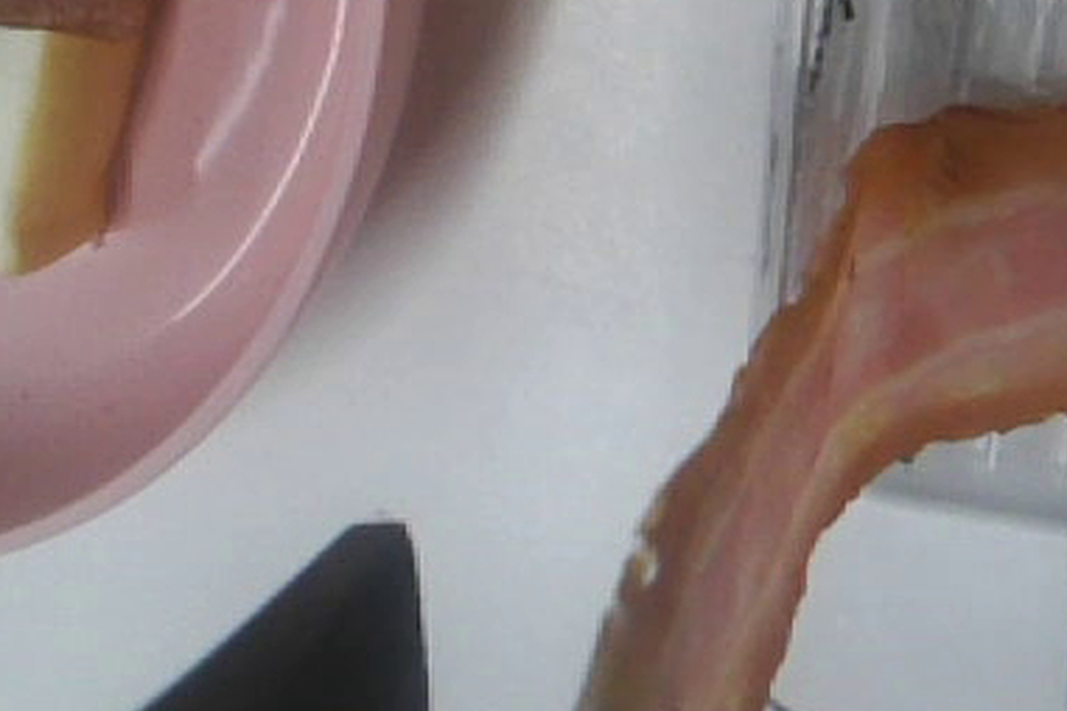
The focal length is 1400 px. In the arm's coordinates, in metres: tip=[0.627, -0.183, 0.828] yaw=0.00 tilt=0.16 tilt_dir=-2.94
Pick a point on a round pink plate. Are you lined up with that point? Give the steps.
Round pink plate: at (1, 407)
Where the gripper would land: (727, 606)
Gap right in the picture ≈ -0.122 m
Gap up in the picture ≈ -0.034 m (measured in the arm's xy plane; from this camera angle, the point appears above the landing spot)
Picture right, in the arm's axes = (cos(yaw), sin(yaw)) = (cos(0.00), sin(0.00)) = (1.000, 0.000)
Picture up, in the arm's axes = (-sin(yaw), cos(yaw)) = (0.000, 1.000)
Move = gap right × picture right + gap up × picture up = -0.122 × (1.000, 0.000) + (-0.034) × (0.000, 1.000) = (-0.122, -0.034) m
Target = tip + move = (0.627, -0.183) + (-0.122, -0.034) = (0.505, -0.217) m
Distance to move = √((-0.122)² + (-0.034)²) = 0.127 m
Lined up (within 0.02 m)? 0.127 ≥ 0.02, so no
